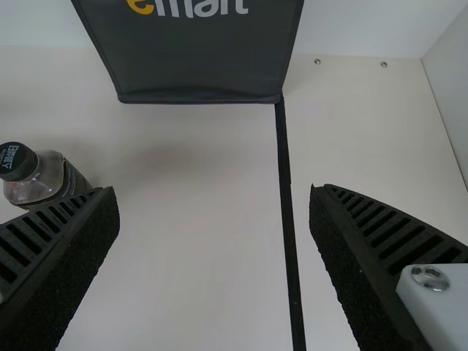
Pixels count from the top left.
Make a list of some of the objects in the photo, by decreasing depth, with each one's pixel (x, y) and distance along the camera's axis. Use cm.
1. black emart bag: [152, 51], 41.3 cm
2. clear bottle with black cap: [31, 179], 31.0 cm

